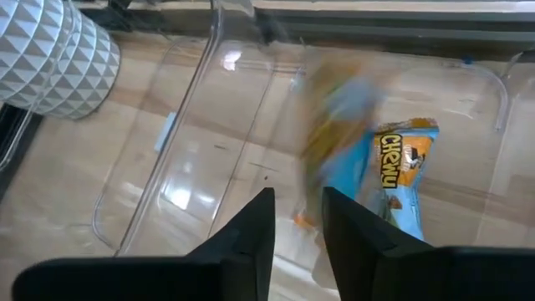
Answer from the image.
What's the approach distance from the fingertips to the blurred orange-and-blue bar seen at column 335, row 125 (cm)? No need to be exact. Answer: Roughly 11 centimetres
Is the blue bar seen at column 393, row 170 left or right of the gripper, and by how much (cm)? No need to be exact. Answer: 6 centimetres right
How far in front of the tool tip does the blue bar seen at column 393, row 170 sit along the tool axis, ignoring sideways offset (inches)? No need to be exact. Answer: Roughly 2 inches
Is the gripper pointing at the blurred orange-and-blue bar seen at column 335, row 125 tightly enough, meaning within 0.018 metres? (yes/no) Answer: No
